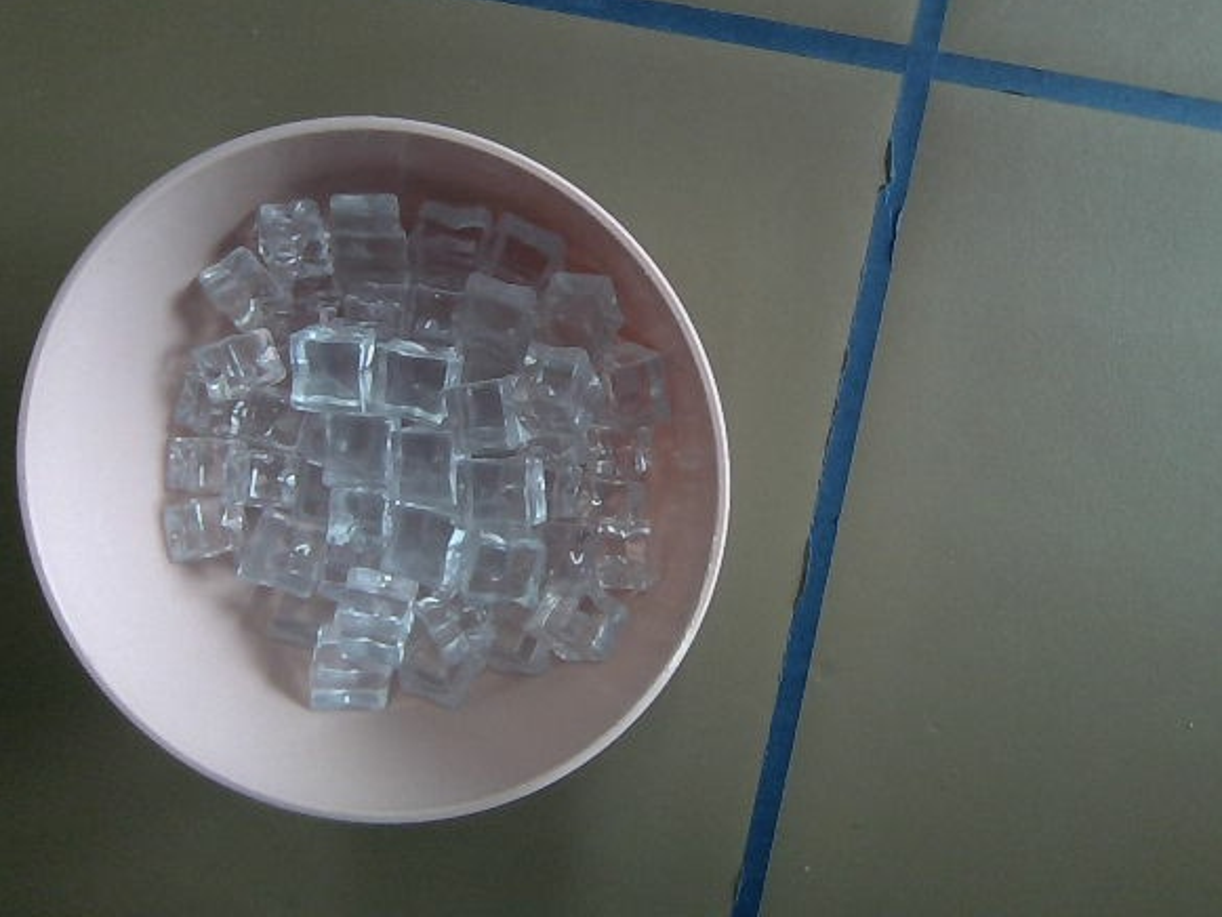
### check: width of the pink bowl < 10 centimeters? True or false?
False.

### Length of the ice at <234, 364>? Answer in a sentence.
In the real world, the longest dimension of the ice at <234, 364> is about 2.7 centimeters.

### Could you tell me whether the ice at <234, 364> would fit into a gap 3 centimeters wide? True or false?
True.

